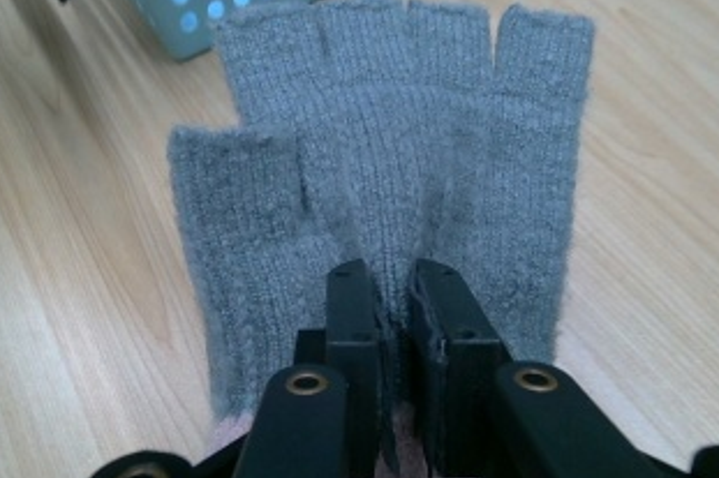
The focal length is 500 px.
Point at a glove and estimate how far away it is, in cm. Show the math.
Position in the image: (389, 137)
Edges: (181, 231), (570, 195)
Apparent size = √((570 − 181)² + (231 − 195)²) = 391 px
Actual size ≈ 9.0 cm
Depth = focal length × actual size ÷ apparent size = 500 × 9.0 ÷ 391 = 11.5 cm
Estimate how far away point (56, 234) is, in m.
0.223
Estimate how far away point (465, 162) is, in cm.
11.7
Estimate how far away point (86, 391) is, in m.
0.193
